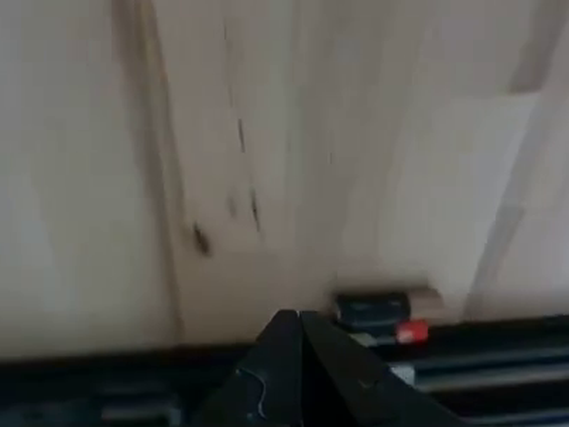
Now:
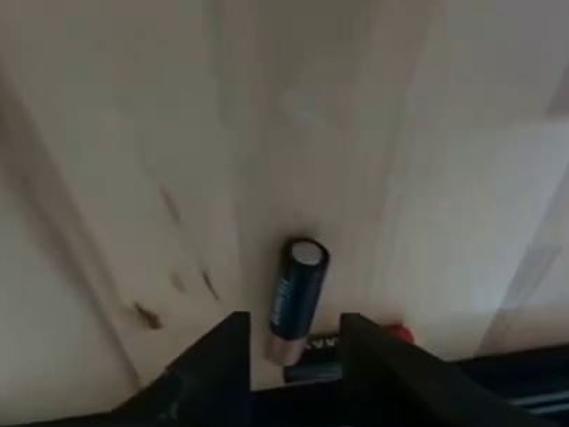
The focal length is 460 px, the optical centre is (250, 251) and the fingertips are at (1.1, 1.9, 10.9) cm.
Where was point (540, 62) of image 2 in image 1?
[500, 48]
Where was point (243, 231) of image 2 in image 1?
[290, 166]
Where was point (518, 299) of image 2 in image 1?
[491, 266]
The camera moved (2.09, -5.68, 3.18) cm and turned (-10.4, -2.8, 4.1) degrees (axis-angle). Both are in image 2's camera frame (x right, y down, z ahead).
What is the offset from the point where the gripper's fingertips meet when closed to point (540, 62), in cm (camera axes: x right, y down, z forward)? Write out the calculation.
Match in image 1: (500, 48)
Lens distortion: small
With the camera's turn undone = (500, 48) rotated by (10.4, 2.8, -4.1) degrees = (540, -92)
Disparity in y = -92 - 62 = -154 px
Pixels from centre = -92 - 251 = -343 px
Depth = (focal length * move down - pixels from centre * move ahead) / disparity = (460 * (-5.68) - (-343) * 3.18) / (-154) = (-2612.8 - (-1090.74)) / (-154) = -1522.06 / (-154) = 9.9 cm
Right of the camera = (x - centre x) * depth / focal length = (540 - 250) * 9.9 / 460 = 6.2 cm
Down from the camera = (y - centre y) * depth / focal length = (62 - 251) * 9.9 / 460 = -4.1 cm
From the fingertips = (right, down, depth) - fingertips = (6.2, -4.1, 9.9) - (1.1, 1.9, 10.9) = (5.1, -6.0, -1.0) cm
Would closing now pinch that exact spot? no
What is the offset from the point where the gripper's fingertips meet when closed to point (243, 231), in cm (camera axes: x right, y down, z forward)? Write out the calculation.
Match in image 1: (290, 166)
Lens distortion: small
With the camera's turn undone = (290, 166) rotated by (10.4, 2.8, -4.1) degrees = (306, 71)
Disparity in y = 71 - 231 = -160 px
Pixels from centre = 71 - 251 = -180 px
Depth = (focal length * move down - pixels from centre * move ahead) / disparity = (460 * (-5.68) - (-180) * 3.18) / (-160) = (-2612.8 - (-572.4)) / (-160) = -2040.4 / (-160) = 12.8 cm
Right of the camera = (x - centre x) * depth / focal length = (243 - 250) * 12.8 / 460 = -0.2 cm
Down from the camera = (y - centre y) * depth / focal length = (231 - 251) * 12.8 / 460 = -0.6 cm
From the fingertips = (right, down, depth) - fingertips = (-0.2, -0.6, 12.8) - (1.1, 1.9, 10.9) = (-1.3, -2.5, 1.9) cm
Would closing now pinch that exact spot? no
